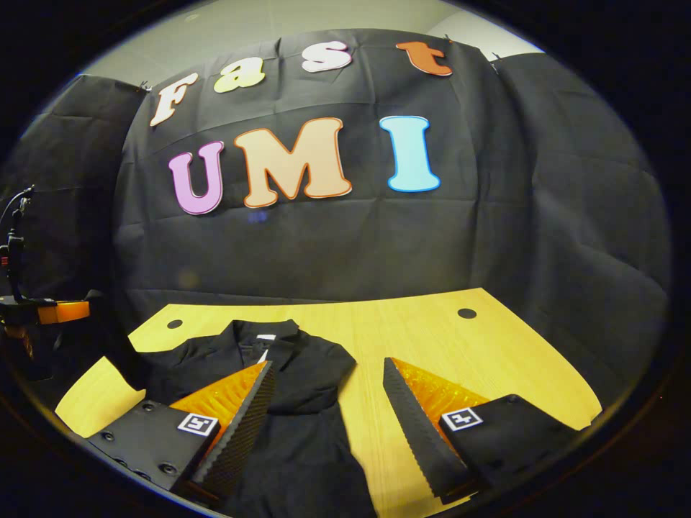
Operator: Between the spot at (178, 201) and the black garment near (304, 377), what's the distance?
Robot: 0.878 m
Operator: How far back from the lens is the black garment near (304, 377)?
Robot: 0.365 m
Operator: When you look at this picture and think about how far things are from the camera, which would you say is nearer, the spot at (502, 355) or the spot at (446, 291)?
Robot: the spot at (502, 355)
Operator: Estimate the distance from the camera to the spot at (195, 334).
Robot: 0.513 m
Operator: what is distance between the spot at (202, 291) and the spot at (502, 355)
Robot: 1.052 m
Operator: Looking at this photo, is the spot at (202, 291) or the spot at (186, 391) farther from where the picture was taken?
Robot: the spot at (202, 291)
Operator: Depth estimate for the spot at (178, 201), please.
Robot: 0.758 m
